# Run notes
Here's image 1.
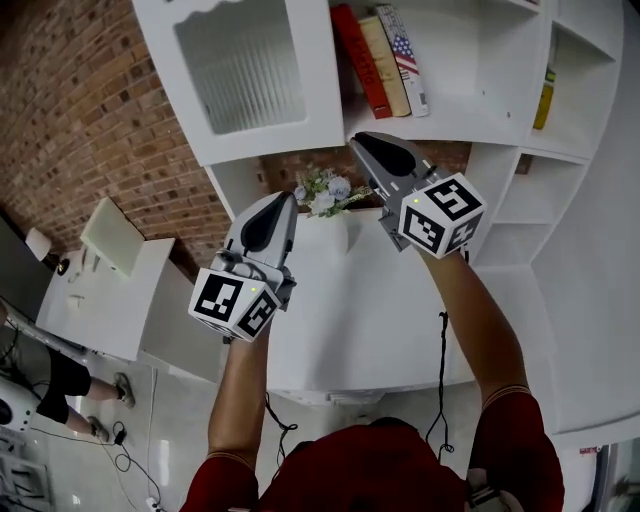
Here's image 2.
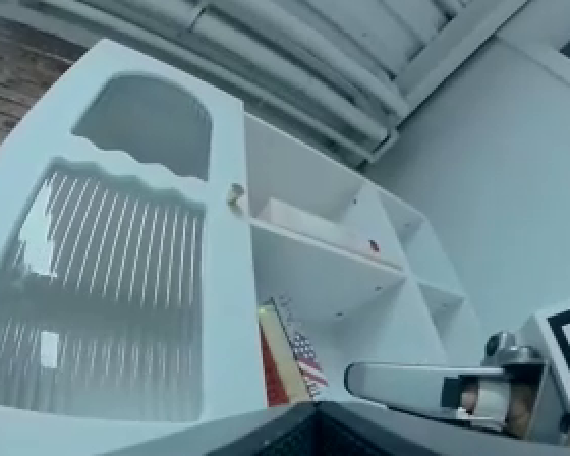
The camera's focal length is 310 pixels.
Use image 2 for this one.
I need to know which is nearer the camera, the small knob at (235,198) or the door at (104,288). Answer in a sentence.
Of the small knob at (235,198) and the door at (104,288), the camera is closer to the door.

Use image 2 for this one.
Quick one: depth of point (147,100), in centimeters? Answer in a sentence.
From where the picture was taken, point (147,100) is about 44.9 centimetres away.

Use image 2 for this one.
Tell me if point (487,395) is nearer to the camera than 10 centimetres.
No

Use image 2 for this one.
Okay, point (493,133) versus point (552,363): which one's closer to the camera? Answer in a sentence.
Between point (493,133) and point (552,363), the one more in the foreground is point (552,363).

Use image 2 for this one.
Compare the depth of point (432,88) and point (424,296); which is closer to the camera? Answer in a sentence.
In the depth comparison of point (432,88) and point (424,296), the closer one is point (424,296).

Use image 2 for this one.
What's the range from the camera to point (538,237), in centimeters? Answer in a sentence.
Judging by eye, point (538,237) is 88.8 centimetres from the camera.

